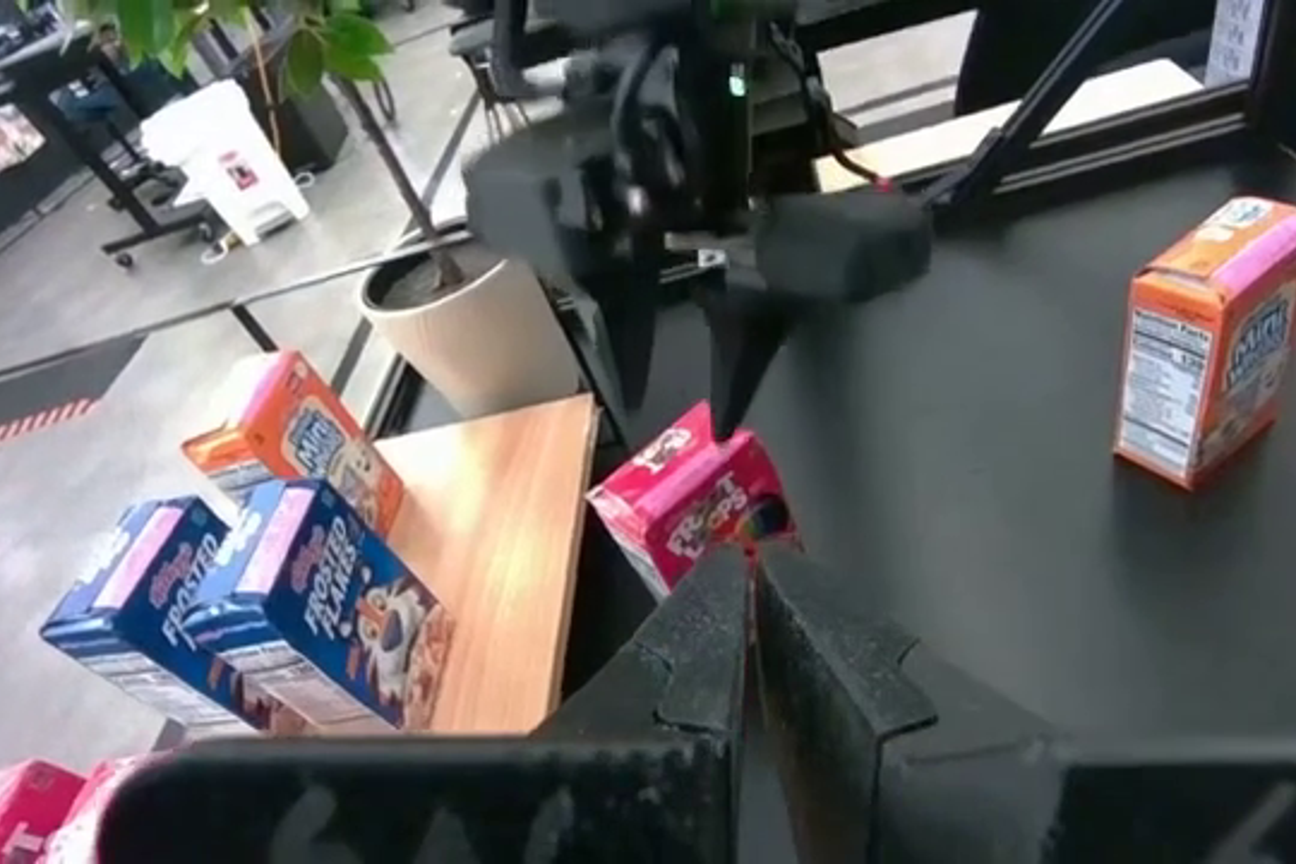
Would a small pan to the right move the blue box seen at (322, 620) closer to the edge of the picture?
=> yes
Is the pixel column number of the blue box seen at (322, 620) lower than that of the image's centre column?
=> yes
